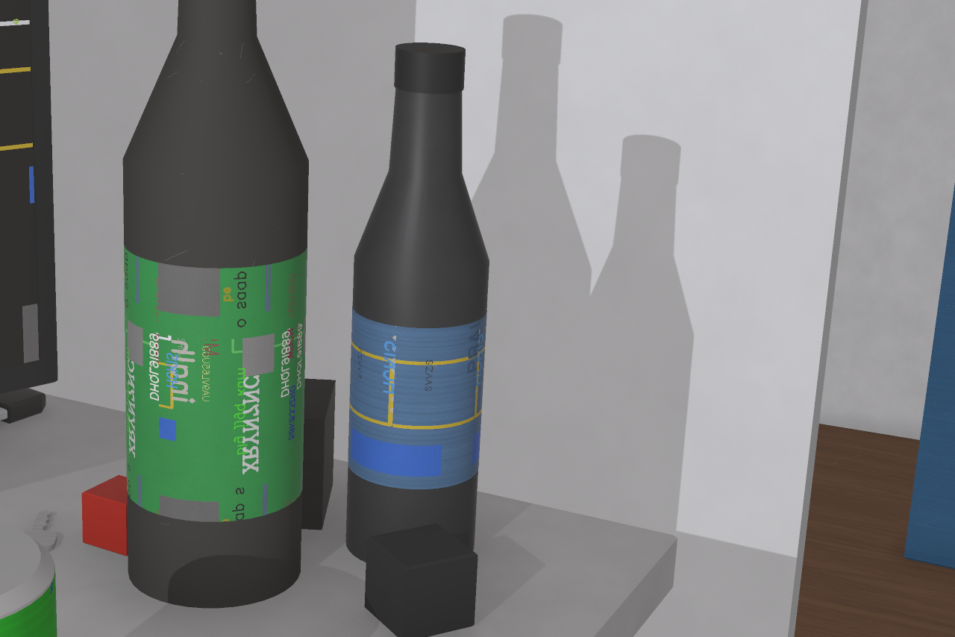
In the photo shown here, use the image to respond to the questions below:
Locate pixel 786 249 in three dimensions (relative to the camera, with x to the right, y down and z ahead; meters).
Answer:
(0.183, -0.041, 1.006)

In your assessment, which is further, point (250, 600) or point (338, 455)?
point (338, 455)

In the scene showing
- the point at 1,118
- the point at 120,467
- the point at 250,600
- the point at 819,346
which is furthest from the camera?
the point at 819,346

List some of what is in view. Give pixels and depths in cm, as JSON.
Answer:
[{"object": "bottle", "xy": [418, 320], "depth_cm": 72.9}]

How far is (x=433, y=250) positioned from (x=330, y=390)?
0.129 metres

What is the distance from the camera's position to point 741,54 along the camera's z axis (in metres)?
0.988

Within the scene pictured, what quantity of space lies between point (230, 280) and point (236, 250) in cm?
1.2

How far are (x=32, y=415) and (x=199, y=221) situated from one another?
0.298 meters

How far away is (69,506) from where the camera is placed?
2.667 ft

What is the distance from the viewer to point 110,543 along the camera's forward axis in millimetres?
767

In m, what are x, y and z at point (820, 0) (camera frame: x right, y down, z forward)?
(0.194, -0.180, 0.961)

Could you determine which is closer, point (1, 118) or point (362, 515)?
point (1, 118)

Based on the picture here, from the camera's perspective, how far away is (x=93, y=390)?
125.3cm

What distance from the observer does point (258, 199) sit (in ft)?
2.213

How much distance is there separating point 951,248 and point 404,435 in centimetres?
170.8

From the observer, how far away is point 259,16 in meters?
1.115

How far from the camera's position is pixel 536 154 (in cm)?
105.7

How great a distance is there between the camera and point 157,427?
70.2 cm
